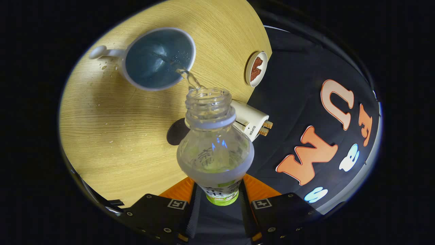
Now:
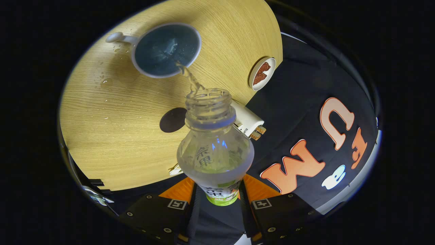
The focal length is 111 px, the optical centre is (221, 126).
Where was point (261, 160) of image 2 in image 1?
[274, 154]
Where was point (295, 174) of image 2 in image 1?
[310, 162]
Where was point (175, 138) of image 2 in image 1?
hidden
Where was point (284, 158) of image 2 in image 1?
[296, 148]
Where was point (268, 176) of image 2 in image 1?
[284, 169]
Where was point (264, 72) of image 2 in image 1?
[258, 67]
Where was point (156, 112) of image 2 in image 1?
[161, 127]
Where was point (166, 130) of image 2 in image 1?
[174, 143]
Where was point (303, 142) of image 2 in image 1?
[312, 128]
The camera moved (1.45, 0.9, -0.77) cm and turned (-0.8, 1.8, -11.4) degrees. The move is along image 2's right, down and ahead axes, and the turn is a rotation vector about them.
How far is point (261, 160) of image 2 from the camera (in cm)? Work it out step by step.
In image 1: (274, 154)
Lens distortion: too large to triangulate
Estimated depth ≈ 59.6 cm
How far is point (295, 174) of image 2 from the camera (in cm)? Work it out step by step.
In image 1: (310, 162)
Lens distortion: too large to triangulate
Estimated depth ≈ 49.3 cm
